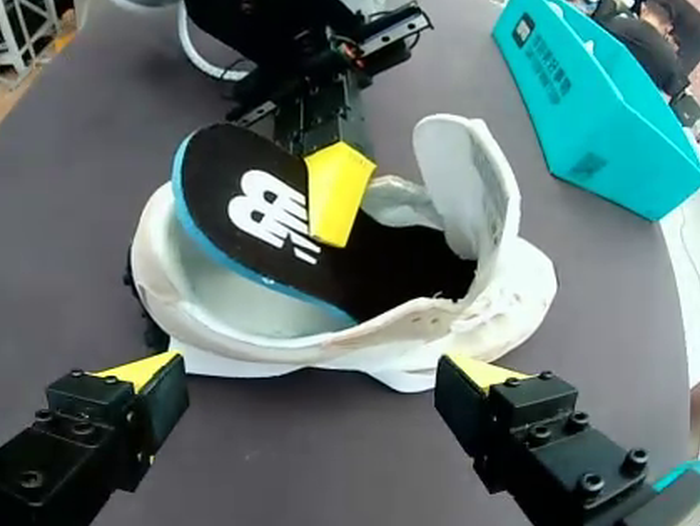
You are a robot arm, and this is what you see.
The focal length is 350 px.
Tell me the distance from the viewpoint to point (x=510, y=35). (Unit: m) Answer: 0.466
Which is nearer in depth, point (x=144, y=341) or point (x=329, y=351)? Answer: point (x=329, y=351)
Quick one: depth of point (x=132, y=181)? (Unit: m) Answer: 0.237
Distance of point (x=301, y=421) from the lens? (Unit: m) Answer: 0.208
please estimate depth for point (x=171, y=264)
(Unit: m) Answer: 0.115
Give the 3D distance separating point (x=144, y=341) and point (x=329, y=351). (Unit: m) Answer: 0.136
I need to know: is point (x=107, y=116) over 0.1 m from the camera? Return a boolean. Answer: true
